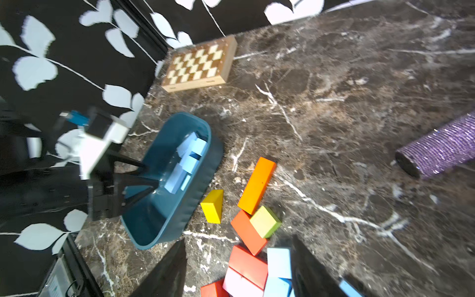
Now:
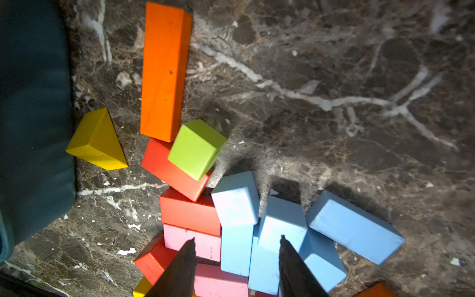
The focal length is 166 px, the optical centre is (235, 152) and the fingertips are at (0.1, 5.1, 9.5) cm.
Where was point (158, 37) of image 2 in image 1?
[261, 168]
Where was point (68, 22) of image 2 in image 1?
[224, 154]
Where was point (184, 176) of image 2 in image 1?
[255, 234]
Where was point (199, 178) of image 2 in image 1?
[263, 238]
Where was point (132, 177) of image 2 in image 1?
[219, 230]
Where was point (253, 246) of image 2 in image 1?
out of view
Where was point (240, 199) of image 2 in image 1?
[285, 263]
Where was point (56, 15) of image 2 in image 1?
[223, 152]
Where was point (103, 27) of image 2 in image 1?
[237, 159]
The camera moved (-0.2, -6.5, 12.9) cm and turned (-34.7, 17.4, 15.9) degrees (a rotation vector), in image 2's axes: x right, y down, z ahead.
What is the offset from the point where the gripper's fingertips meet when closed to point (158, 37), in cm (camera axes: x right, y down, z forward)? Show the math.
In image 1: (261, 168)
Lens distortion: small
Corrected for the turn = (261, 168) rotated by (34.7, -17.4, -15.9) degrees = (197, 58)
Parallax in x = 197 − 158 = 39 px
Pixels from centre = 197 − 235 = -38 px
Depth = (focal length × move right − pixels from centre × move ahead) / parallax = (166 × (-0.2) − (-38) × 12.9) / 39 = (-33.2 − (-490.2)) / 39 = 457 / 39 = 11.7 cm
Right of the camera ≈ -5.4 cm
Down from the camera ≈ -7.6 cm
Offset = (right, down, depth) − fingertips = (-5.4, -7.6, 11.7) − (0.1, 5.1, 9.5) = (-5.5, -12.7, 2.2) cm
Between the fingers? no
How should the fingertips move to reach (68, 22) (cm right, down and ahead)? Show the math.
In image 1: (224, 154)
Lens distortion: small
Corrected for the turn = (224, 154) rotated by (34.7, -17.4, -15.9) degrees = (146, 49)
Parallax in x = 146 − 68 = 78 px
Pixels from centre = 146 − 235 = -89 px
Depth = (focal length × move right − pixels from centre × move ahead) / parallax = (166 × (-0.2) − (-89) × 12.9) / 78 = (-33.2 − (-1148.1)) / 78 = 1114.9 / 78 = 14.3 cm
Right of the camera ≈ -14.4 cm
Down from the camera ≈ -10.4 cm
Offset = (right, down, depth) − fingertips = (-14.4, -10.4, 14.3) − (0.1, 5.1, 9.5) = (-14.5, -15.5, 4.8) cm
Between the fingers? no
